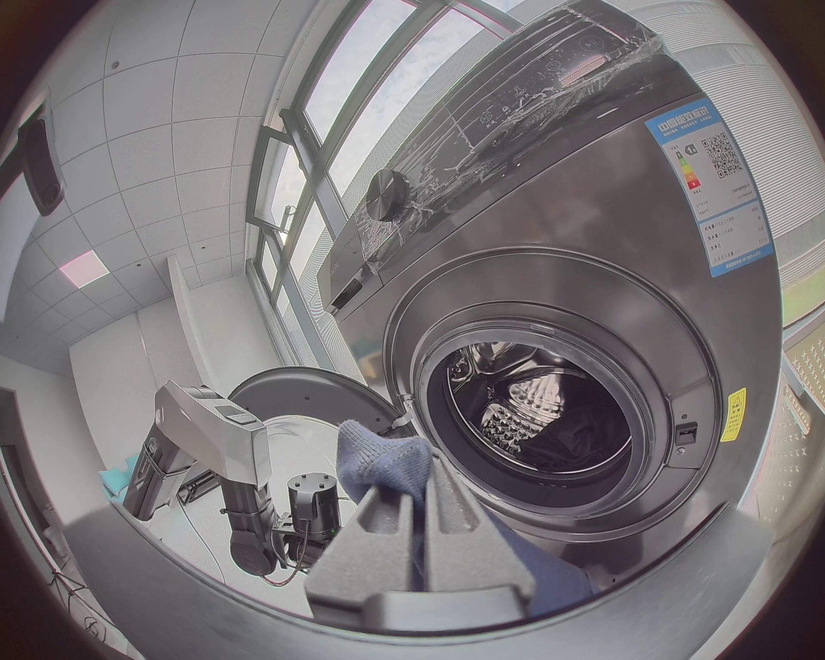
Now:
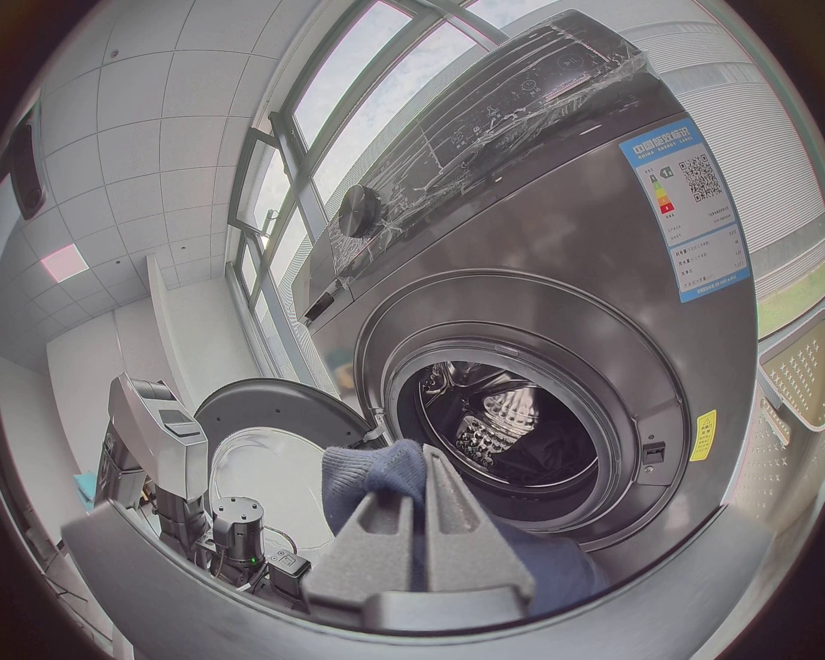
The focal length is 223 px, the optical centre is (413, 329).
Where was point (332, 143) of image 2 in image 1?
[345, 137]
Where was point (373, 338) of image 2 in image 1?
[403, 323]
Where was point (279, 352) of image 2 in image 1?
[301, 346]
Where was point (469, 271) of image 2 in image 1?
[503, 249]
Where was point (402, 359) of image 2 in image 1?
[434, 343]
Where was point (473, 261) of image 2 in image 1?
[508, 239]
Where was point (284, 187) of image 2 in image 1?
[300, 183]
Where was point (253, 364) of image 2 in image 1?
[276, 358]
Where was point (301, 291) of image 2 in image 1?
[326, 282]
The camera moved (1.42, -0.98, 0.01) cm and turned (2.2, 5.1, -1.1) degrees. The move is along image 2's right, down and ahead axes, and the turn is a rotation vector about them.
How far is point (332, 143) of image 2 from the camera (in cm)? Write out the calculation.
Match in image 1: (345, 137)
Lens distortion: too large to triangulate
Depth by eye ≈ 123.3 cm
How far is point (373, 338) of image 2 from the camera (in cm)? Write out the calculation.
Match in image 1: (403, 323)
Lens distortion: small
Corrected for the turn = (403, 323) rotated by (-2.2, -5.1, 1.1) degrees = (383, 331)
Parallax in x = 383 − 373 = 10 px
Pixels from centre = 383 − 413 = -30 px
Depth = (focal length × move right − pixels from centre × move ahead) / parallax = (223 × 1.42 − (-30) × 0.01) / 10 = (316.66 − (-0.3)) / 10 = 316.96 / 10 = 31.7 cm
